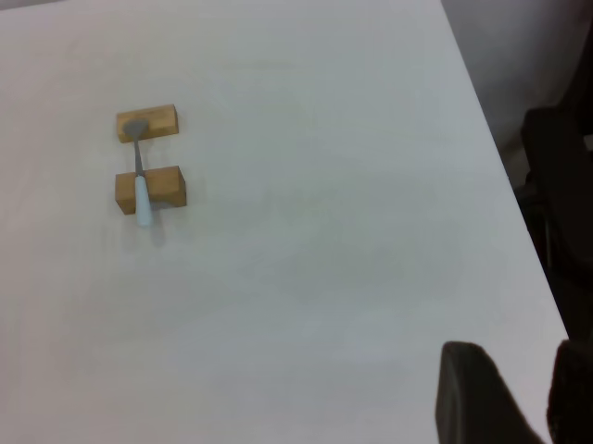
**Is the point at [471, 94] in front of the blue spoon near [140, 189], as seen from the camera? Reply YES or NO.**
NO

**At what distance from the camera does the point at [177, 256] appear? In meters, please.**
roughly 0.529 m

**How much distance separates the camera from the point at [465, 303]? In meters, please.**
roughly 0.495 m

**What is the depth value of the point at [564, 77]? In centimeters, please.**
roughly 103.3 cm

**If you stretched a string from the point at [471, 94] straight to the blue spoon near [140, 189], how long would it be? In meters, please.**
roughly 0.363 m

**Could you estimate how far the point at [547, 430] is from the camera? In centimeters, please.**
roughly 44.2 cm

